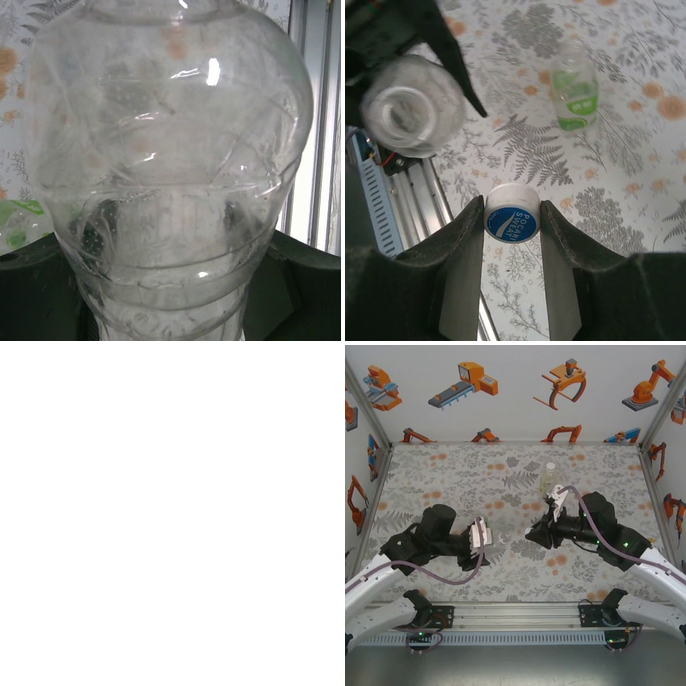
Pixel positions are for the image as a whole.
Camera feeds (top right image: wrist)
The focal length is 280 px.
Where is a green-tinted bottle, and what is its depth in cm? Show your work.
Pixel: (574, 88)
Edges: (551, 85), (599, 85)
Span in the image = 599 - 551 = 48 px
Real span ≈ 6.0 cm
Depth = focal length × real span / span in the image = 280 × 6.0 / 48 = 35.0 cm
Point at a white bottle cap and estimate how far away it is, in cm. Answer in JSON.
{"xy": [512, 219], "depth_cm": 13.7}
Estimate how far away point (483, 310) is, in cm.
38.4
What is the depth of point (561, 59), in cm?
31.8
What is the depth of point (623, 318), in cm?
4.6
